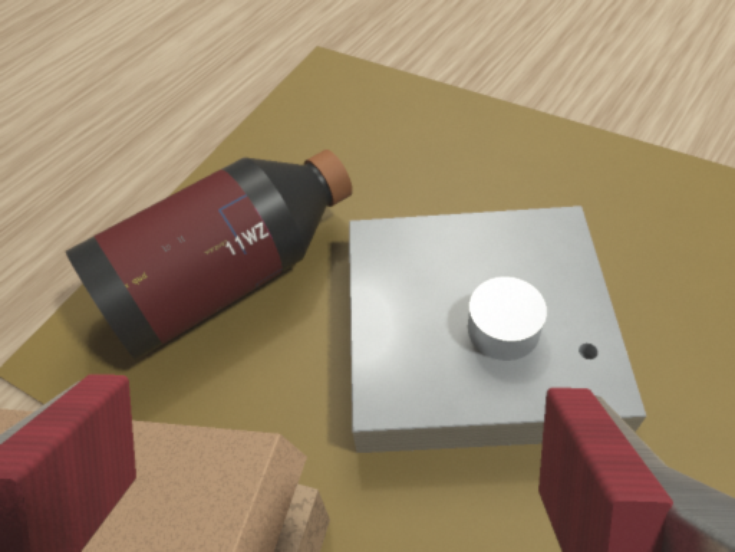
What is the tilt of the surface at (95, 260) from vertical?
86°
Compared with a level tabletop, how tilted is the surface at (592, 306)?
0°
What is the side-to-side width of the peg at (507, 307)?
3.4 centimeters
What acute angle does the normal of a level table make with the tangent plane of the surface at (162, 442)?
66°
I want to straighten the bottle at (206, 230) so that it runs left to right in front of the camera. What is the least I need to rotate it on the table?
36°
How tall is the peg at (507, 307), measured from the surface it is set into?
1.8 centimeters
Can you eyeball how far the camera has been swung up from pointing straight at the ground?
36°
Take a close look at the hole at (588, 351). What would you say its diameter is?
0.9 centimeters
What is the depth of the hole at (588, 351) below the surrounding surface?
0.9 centimeters
